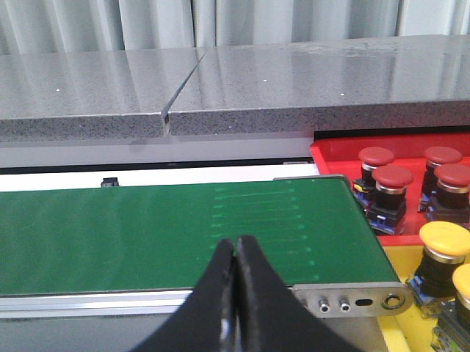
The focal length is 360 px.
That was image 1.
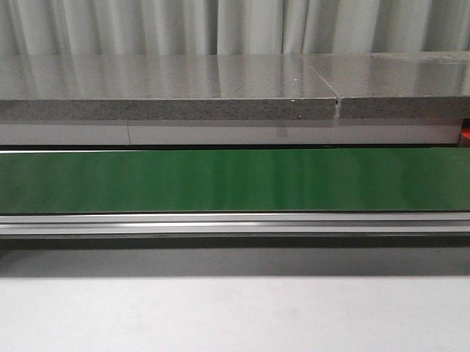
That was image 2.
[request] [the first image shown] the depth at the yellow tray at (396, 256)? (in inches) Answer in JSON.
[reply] {"answer_in": 13}
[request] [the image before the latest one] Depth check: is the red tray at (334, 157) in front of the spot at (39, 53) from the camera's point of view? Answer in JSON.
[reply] {"answer": true}
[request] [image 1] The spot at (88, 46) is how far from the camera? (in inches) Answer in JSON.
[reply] {"answer_in": 45}
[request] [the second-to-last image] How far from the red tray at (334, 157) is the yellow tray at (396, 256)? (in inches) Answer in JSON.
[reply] {"answer_in": 9}
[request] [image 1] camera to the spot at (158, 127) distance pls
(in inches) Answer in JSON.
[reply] {"answer_in": 21}
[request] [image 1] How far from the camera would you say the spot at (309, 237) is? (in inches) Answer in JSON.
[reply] {"answer_in": 12}
